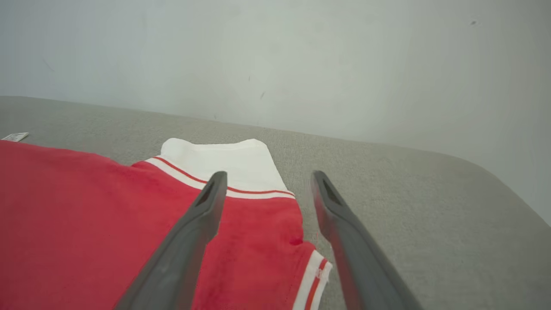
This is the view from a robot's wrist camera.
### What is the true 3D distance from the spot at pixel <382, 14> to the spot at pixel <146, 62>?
~19.8 inches.

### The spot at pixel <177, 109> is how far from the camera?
~20.9 inches.

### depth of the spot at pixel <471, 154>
~19.9 inches.

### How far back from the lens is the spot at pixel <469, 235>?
~8.1 inches.

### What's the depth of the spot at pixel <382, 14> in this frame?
~14.9 inches.

